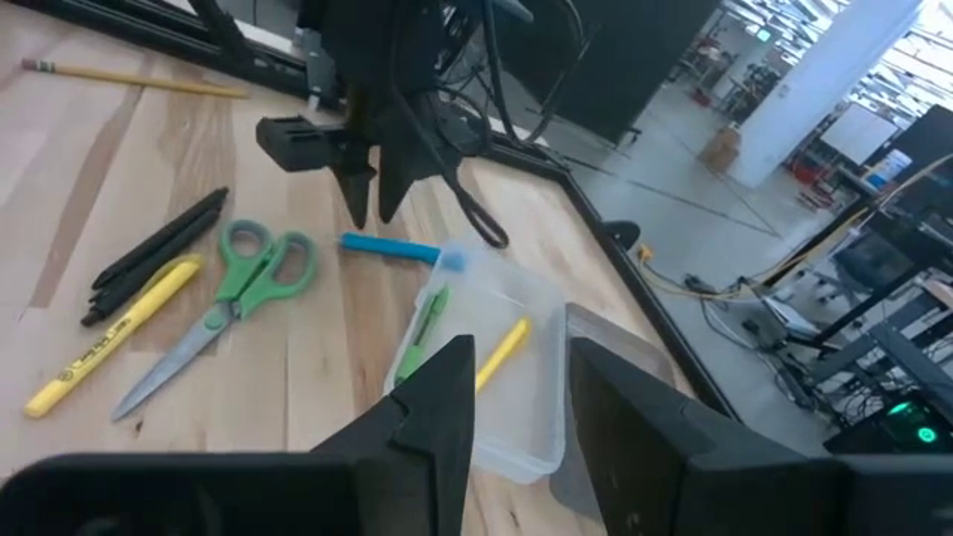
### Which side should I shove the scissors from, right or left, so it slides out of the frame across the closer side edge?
right

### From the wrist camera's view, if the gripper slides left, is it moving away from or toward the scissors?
toward

